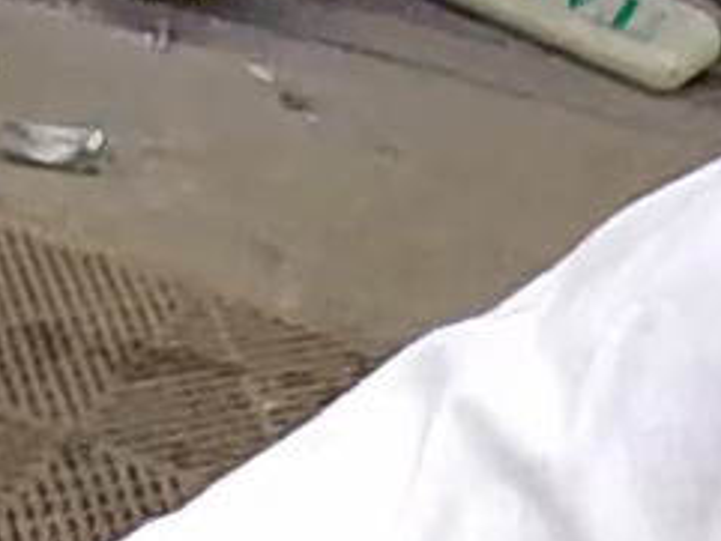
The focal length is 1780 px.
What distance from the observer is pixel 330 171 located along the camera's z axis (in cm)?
160.3

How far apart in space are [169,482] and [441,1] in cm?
81.6

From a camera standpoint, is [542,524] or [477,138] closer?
[542,524]

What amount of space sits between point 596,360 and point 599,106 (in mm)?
1474

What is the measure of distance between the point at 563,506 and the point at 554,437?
10 millimetres

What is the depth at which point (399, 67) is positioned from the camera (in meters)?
1.768

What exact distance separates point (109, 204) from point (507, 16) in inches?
19.09

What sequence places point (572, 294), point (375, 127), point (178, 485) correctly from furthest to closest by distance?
point (375, 127) > point (178, 485) > point (572, 294)

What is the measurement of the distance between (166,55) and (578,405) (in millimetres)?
1588

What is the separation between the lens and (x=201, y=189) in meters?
1.590

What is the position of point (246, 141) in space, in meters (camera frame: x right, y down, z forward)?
(-0.105, -0.119, 1.650)

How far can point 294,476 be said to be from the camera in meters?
0.329

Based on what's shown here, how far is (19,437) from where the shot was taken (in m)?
1.299

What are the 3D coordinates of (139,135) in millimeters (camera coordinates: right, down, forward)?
(-205, -125, 1661)

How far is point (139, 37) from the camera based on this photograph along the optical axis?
6.069 feet

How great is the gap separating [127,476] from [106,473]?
16 mm

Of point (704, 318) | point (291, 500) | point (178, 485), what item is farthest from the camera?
point (178, 485)

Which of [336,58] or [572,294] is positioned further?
[336,58]

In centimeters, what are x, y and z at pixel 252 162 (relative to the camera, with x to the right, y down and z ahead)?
(-9.8, -9.8, 162.5)

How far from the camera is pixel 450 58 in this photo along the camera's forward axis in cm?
178.9

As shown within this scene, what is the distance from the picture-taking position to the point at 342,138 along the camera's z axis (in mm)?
1657

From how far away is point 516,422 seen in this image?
0.893 ft

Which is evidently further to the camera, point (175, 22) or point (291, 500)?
point (175, 22)
